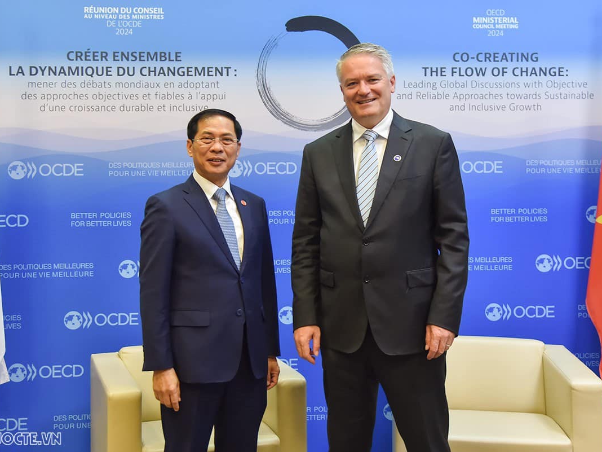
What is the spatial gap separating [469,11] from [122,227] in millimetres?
2314

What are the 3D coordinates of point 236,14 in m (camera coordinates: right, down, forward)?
(-0.36, -1.18, 3.55)

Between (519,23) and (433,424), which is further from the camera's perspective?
(519,23)

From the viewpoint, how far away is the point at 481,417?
10.3ft

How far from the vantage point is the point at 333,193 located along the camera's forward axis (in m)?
2.30

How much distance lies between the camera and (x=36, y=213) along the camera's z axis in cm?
349

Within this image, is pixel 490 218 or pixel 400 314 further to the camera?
pixel 490 218

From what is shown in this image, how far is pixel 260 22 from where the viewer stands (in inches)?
140

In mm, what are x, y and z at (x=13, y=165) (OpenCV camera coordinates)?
(-1567, -328, 3463)

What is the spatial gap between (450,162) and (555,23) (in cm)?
191

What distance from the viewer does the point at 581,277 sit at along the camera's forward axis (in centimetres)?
369

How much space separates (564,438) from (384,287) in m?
1.32

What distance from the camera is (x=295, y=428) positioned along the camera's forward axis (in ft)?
9.30

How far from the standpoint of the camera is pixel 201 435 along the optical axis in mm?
2274

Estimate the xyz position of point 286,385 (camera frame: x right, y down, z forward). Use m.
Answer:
(-0.06, 0.71, 2.84)

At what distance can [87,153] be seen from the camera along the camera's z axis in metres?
3.52

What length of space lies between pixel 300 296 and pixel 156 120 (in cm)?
168

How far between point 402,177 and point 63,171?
210 centimetres

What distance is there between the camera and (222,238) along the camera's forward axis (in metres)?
2.30

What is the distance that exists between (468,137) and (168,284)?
213 centimetres

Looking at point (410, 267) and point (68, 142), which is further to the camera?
point (68, 142)
